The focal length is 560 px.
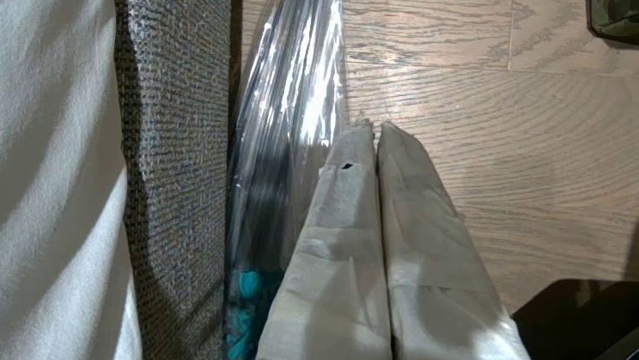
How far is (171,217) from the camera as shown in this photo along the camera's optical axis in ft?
0.967

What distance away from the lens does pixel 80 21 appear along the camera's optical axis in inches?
7.57

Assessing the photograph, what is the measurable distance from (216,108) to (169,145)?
0.372ft

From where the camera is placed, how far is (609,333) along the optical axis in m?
0.574

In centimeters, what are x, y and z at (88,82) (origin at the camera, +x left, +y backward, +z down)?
(8.2, -19.4, -3.5)

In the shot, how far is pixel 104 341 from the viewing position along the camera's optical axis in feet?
0.694

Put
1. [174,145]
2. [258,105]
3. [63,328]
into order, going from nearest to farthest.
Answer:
1. [63,328]
2. [174,145]
3. [258,105]

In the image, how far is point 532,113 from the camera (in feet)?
1.803

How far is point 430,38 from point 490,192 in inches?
6.51

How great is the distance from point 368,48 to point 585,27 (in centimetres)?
21.4

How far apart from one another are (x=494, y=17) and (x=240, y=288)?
355 millimetres

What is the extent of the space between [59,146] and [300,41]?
368 millimetres

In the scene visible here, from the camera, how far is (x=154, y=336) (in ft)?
0.891

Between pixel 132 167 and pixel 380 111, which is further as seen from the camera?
pixel 380 111

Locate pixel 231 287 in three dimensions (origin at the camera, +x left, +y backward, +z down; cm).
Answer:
(8.0, -49.5, 9.5)

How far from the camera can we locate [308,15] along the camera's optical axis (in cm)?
52.0

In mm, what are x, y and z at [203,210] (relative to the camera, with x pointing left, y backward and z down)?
(77, -363, 20)

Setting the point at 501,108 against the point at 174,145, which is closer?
the point at 174,145

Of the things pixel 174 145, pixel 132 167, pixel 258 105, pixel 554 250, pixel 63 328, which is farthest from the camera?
pixel 554 250

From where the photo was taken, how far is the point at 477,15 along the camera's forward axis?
541 millimetres

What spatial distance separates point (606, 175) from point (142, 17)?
19.05 inches

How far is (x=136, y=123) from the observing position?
0.827 feet

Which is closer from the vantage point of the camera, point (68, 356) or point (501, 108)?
point (68, 356)
